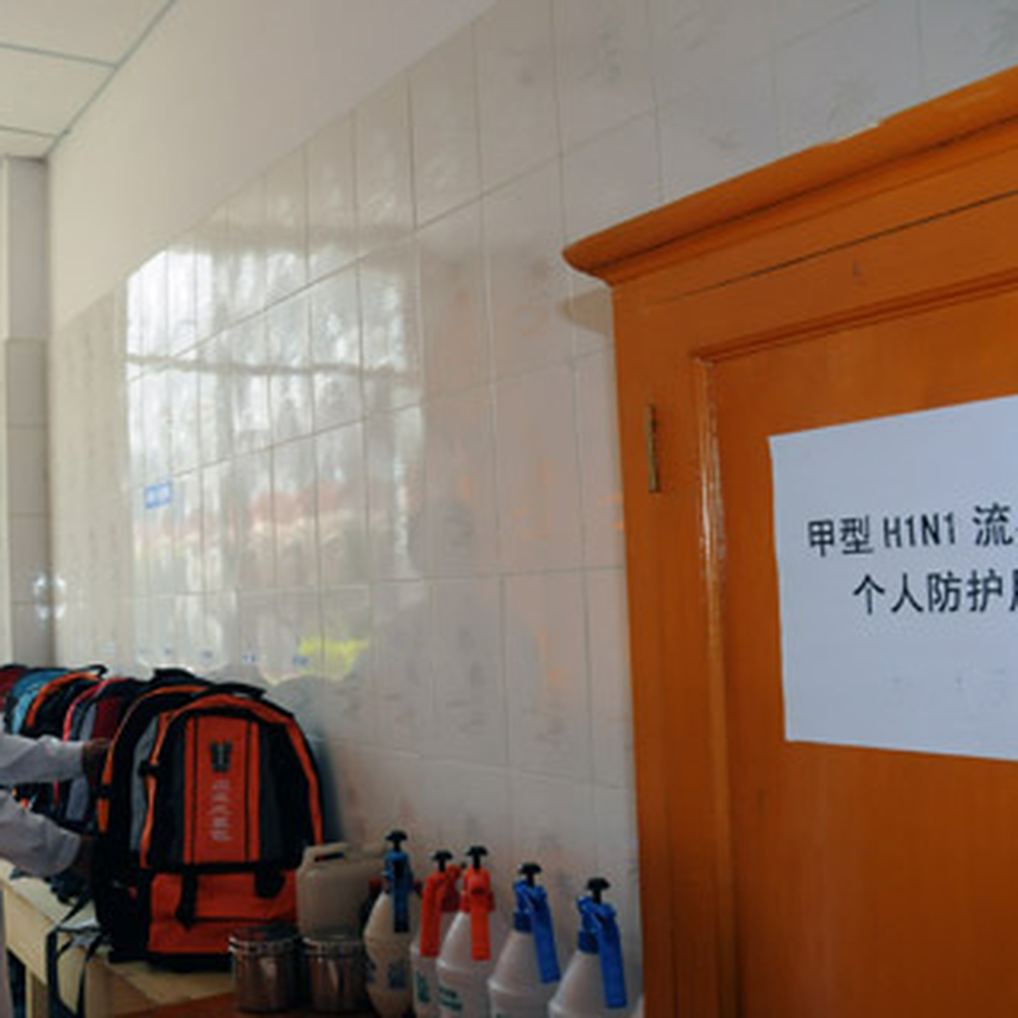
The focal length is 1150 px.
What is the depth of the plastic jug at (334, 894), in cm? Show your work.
Opposite edges: (339, 842), (339, 933)
Real span ≈ 14.8 cm
Apparent span = 933 - 842 = 91 px
Distance from the camera = focal length × real span / apparent span = 1150 × 14.8 / 91 = 187.0 cm
